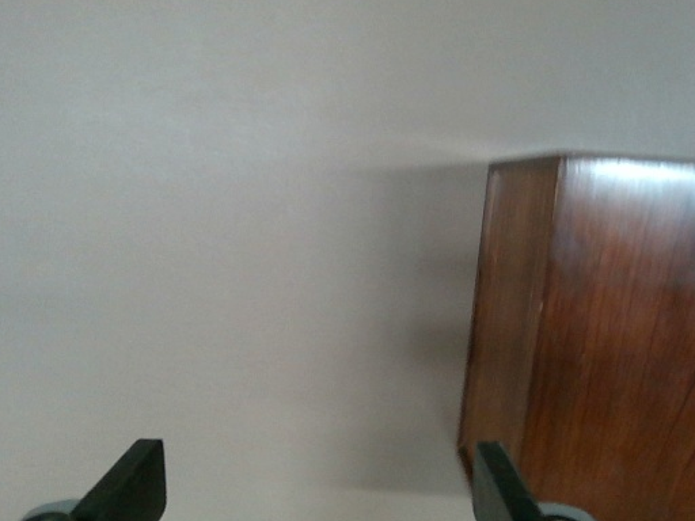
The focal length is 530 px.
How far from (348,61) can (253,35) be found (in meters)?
0.107

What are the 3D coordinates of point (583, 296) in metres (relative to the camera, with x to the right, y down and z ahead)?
(0.177, 0.027, 0.391)

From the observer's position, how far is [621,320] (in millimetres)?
393

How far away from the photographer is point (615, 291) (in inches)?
15.36

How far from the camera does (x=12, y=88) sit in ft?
1.926

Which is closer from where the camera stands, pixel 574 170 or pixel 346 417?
pixel 574 170

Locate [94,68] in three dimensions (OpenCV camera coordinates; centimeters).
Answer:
(-27.9, -21.2, 58.2)

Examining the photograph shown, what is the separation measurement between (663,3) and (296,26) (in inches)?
15.45

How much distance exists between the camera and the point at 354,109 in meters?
0.582

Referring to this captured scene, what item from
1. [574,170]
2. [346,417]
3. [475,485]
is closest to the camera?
[475,485]

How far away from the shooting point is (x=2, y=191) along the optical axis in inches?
23.76

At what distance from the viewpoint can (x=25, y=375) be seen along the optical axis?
2.083ft

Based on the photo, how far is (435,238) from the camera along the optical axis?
600mm

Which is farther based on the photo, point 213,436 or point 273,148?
point 213,436

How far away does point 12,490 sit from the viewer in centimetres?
65.7

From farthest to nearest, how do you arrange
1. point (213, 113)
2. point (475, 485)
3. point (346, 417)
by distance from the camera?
1. point (346, 417)
2. point (213, 113)
3. point (475, 485)

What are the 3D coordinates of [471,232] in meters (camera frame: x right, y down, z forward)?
(0.141, -0.031, 0.598)

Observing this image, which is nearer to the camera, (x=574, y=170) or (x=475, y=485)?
(x=475, y=485)

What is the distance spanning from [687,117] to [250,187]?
1.609 ft

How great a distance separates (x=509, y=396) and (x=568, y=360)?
0.071 meters

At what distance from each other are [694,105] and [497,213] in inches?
10.21

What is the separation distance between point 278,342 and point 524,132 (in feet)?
1.207

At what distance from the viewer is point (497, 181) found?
1.813 ft
